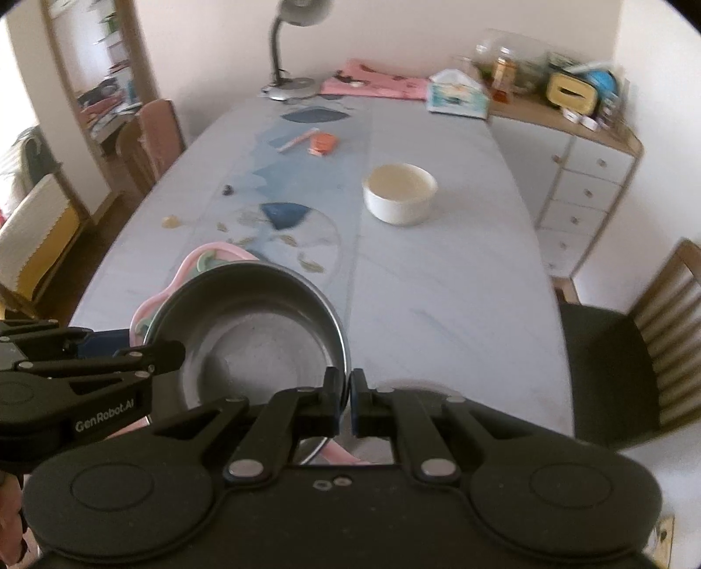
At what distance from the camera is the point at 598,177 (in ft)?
2.61

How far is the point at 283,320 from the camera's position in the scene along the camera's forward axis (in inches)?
7.07

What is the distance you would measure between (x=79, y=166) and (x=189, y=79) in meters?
1.23

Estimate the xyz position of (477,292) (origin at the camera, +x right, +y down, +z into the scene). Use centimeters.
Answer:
(18.1, -0.7, 41.8)

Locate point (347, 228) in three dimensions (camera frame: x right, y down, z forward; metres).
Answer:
(0.005, -0.108, 0.500)

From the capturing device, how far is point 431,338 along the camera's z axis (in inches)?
15.10

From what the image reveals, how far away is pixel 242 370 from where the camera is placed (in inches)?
6.96

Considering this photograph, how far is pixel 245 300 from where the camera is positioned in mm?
177

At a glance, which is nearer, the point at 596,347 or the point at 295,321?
the point at 295,321

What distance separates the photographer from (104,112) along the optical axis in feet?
7.83

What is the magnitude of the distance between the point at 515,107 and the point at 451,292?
30.36 inches

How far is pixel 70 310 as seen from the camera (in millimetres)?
1353

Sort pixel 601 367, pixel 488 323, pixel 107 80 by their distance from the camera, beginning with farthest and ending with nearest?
pixel 107 80 > pixel 601 367 > pixel 488 323

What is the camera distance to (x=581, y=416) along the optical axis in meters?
0.57

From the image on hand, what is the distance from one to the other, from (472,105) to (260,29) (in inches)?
31.35

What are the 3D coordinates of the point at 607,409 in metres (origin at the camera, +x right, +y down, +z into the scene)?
(0.642, 0.273, 0.567)

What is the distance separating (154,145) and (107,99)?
2.87m

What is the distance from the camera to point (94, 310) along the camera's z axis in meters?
0.43

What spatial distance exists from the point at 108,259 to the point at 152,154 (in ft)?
2.57

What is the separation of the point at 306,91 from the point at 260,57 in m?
0.33

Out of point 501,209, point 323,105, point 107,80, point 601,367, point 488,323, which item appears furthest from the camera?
point 107,80

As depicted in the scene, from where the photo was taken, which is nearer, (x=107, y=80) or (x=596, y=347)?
(x=596, y=347)

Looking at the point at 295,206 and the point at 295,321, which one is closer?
the point at 295,321
